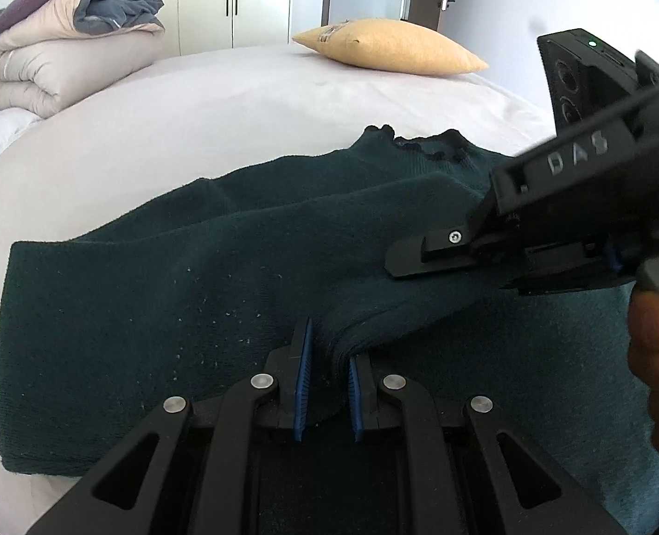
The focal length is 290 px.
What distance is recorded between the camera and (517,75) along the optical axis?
1187mm

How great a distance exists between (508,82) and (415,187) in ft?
6.286

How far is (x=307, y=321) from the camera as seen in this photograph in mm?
119

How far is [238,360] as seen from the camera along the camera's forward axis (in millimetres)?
118

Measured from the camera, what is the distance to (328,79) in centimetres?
46.6

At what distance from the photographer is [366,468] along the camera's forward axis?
0.100 meters

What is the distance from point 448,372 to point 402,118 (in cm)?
34.2

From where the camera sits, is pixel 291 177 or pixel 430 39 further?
pixel 430 39

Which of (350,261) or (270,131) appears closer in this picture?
(350,261)

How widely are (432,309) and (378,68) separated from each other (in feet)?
2.192

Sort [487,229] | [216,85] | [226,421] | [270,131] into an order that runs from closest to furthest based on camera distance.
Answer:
[226,421] → [487,229] → [270,131] → [216,85]

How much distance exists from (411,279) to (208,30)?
207.7cm

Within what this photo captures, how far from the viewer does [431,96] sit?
1.489ft

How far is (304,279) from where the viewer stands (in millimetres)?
139

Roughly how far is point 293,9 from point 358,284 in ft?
7.347

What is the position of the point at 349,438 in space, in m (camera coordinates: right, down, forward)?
(0.008, 0.073, 0.106)

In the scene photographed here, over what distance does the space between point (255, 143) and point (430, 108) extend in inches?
12.00

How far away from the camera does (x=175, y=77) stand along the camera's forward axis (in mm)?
493

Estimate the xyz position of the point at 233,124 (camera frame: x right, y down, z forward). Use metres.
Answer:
(-0.112, -0.164, 0.290)

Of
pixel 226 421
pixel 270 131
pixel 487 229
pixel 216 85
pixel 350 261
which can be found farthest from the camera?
pixel 216 85

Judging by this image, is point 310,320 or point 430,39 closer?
point 310,320

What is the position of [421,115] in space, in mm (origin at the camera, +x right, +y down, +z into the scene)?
(137, -223, 365)

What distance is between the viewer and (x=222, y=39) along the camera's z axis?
1357 millimetres
